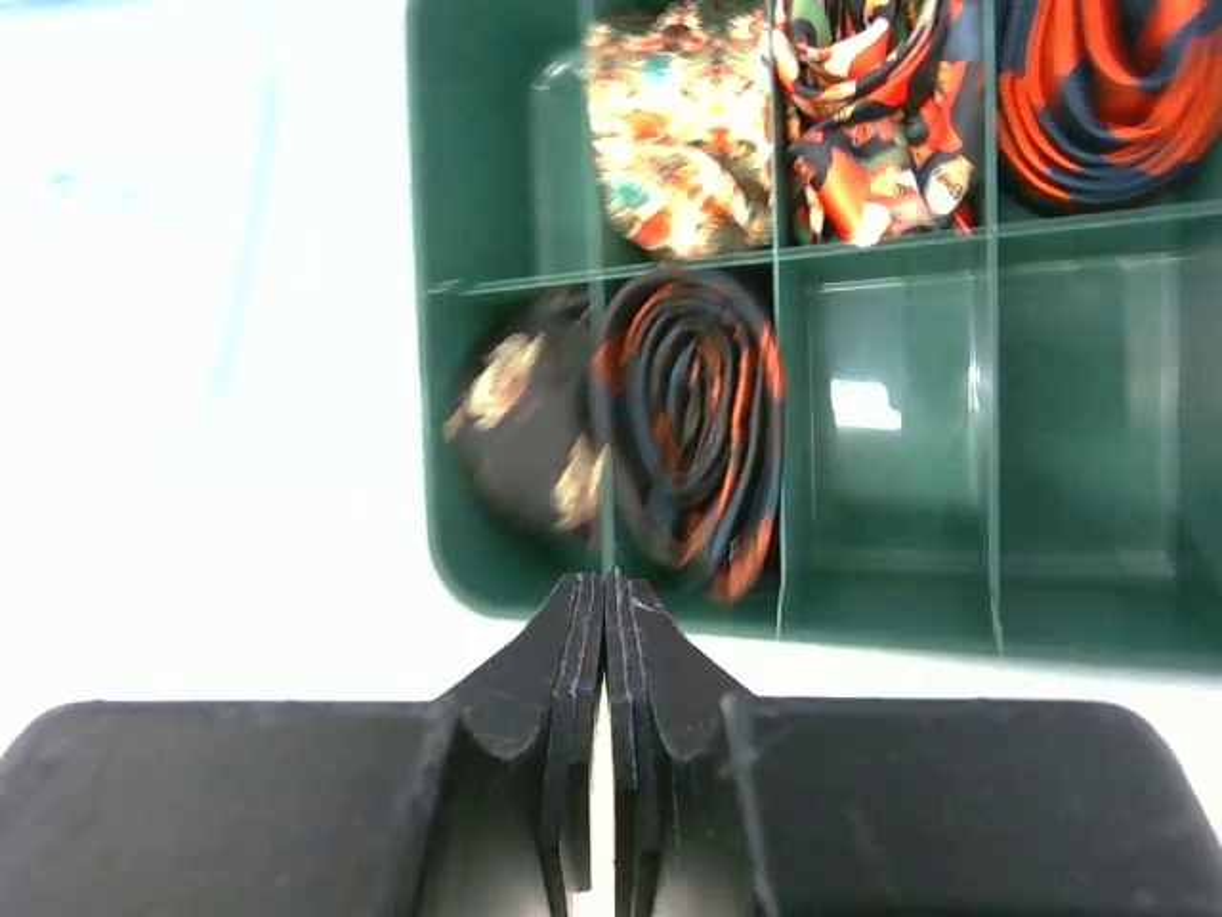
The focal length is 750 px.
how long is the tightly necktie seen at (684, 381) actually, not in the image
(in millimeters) 94 millimeters.
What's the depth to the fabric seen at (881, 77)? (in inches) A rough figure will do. 8 inches.
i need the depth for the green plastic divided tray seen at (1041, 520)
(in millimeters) 258 millimeters.
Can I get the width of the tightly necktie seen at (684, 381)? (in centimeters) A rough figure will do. 6 centimeters.
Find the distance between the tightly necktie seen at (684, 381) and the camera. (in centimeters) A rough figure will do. 25 centimeters.
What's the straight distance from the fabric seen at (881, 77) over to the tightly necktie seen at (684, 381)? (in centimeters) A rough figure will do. 10 centimeters.
